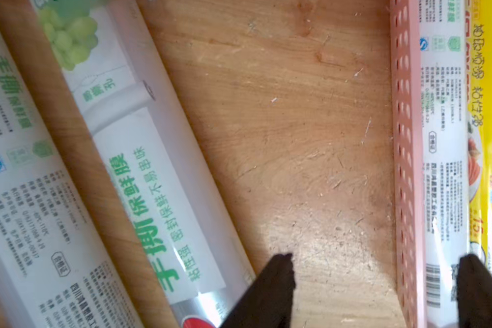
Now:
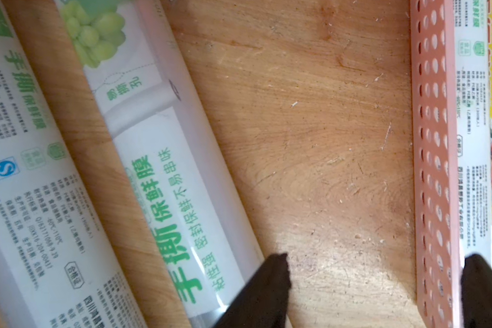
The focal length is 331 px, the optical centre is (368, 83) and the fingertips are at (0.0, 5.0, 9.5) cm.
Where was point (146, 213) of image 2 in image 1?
[125, 207]
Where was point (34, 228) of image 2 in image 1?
[21, 221]
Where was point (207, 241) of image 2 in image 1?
[182, 234]
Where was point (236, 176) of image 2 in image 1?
[217, 171]
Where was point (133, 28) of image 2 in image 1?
[106, 31]
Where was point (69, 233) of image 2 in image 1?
[55, 226]
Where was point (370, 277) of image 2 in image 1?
[351, 267]
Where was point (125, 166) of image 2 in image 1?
[104, 163]
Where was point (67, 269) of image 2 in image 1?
[54, 258]
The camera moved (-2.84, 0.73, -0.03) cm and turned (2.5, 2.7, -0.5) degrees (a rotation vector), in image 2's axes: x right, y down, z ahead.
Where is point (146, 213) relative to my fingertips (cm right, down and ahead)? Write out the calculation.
Same point in image 1: (125, 207)
Lens distortion: small
Corrected for the turn = (125, 207) rotated by (-2.5, -2.7, 0.5) degrees = (94, 226)
Parallax in x = 94 − 146 = -52 px
Pixels from centre = 94 − 368 = -274 px
Depth = (focal length × move right − pixels from centre × move ahead) / parallax = (331 × (-2.84) − (-274) × (-0.03)) / (-52) = (-940.04 − 8.22) / (-52) = -948.26 / (-52) = 18.2 cm
Right of the camera ≈ -12.3 cm
Down from the camera ≈ 6.8 cm
Offset = (right, down, depth) − fingertips = (-12.3, 6.8, 18.2) − (0.0, 5.0, 9.5) = (-12.3, 1.8, 8.7) cm
Between the fingers? no
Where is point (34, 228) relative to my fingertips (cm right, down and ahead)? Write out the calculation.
Same point in image 1: (21, 221)
Lens distortion: small
Corrected for the turn = (21, 221) rotated by (-2.5, -2.7, 0.5) degrees = (-22, 243)
Parallax in x = -22 − 34 = -56 px
Pixels from centre = -22 − 368 = -390 px
Depth = (focal length × move right − pixels from centre × move ahead) / parallax = (331 × (-2.84) − (-390) × (-0.03)) / (-56) = (-940.04 − 11.7) / (-56) = -951.74 / (-56) = 17.0 cm
Right of the camera ≈ -17.3 cm
Down from the camera ≈ 7.0 cm
Offset = (right, down, depth) − fingertips = (-17.3, 7.0, 17.0) − (0.0, 5.0, 9.5) = (-17.3, 2.0, 7.5) cm
Between the fingers? no
